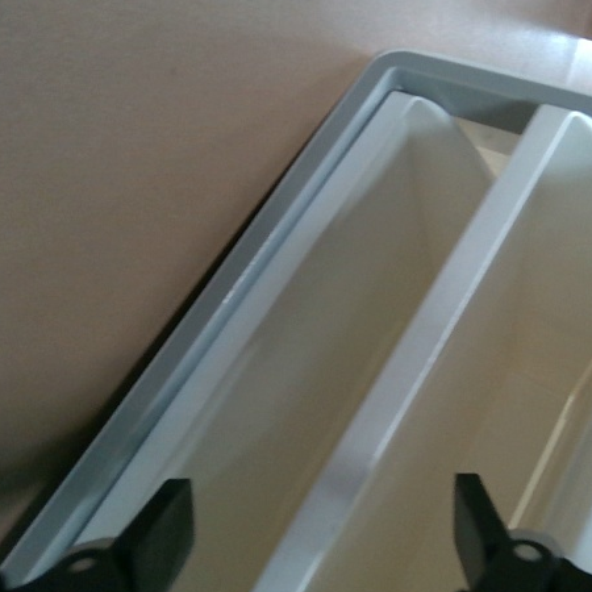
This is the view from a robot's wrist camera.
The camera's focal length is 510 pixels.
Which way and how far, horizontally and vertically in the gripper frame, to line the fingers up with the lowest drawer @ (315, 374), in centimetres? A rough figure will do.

Left by 1 centimetre, up by 3 centimetres

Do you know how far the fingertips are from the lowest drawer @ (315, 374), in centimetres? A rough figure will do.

Approx. 6 centimetres

